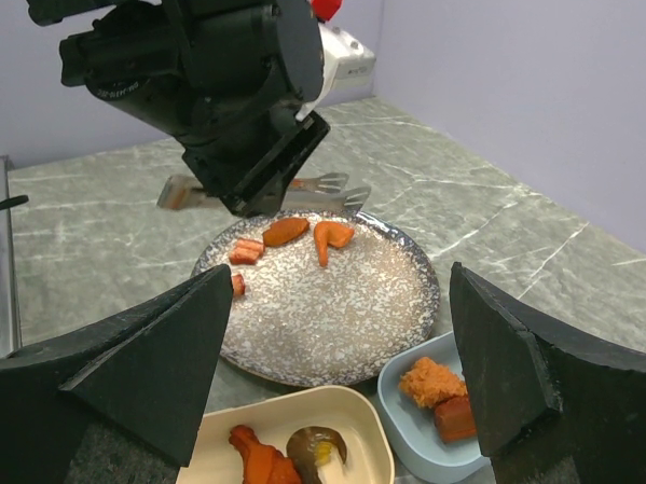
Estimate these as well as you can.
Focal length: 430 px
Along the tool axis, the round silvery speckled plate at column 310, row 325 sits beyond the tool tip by 12 centimetres.
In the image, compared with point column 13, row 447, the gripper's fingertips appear higher.
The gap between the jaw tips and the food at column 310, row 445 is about 24 centimetres.
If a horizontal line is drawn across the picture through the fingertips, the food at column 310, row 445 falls below it.
